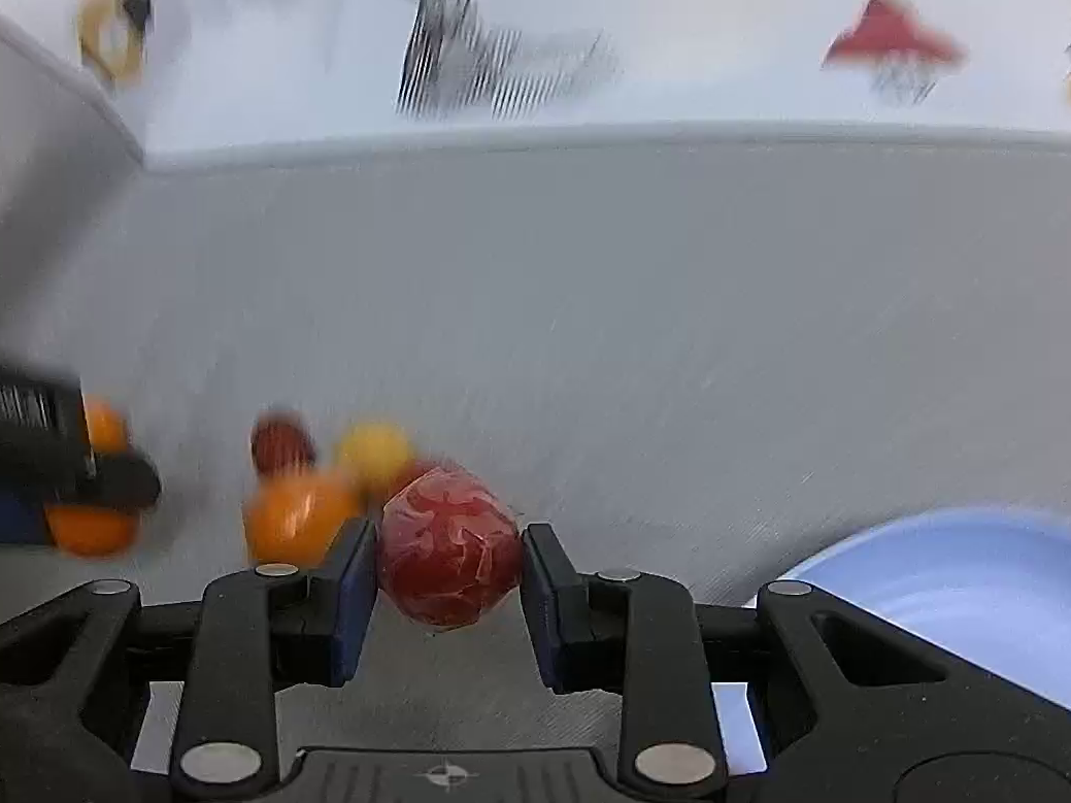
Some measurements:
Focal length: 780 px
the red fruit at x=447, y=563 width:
1.1 inches
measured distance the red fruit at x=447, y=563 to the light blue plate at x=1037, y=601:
7.3 inches
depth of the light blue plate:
6.9 inches
